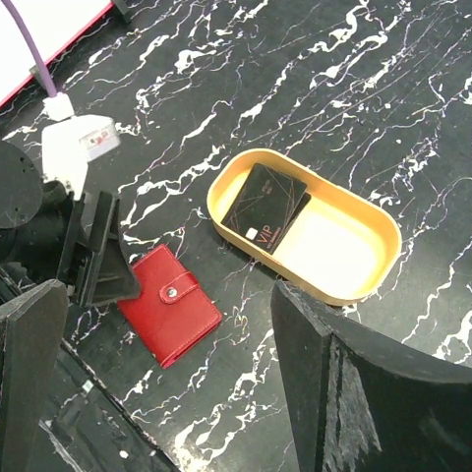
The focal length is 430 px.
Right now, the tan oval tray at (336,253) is 33.0 cm from the gripper tips.
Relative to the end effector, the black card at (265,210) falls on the right.
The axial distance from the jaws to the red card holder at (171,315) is 13.6 cm.
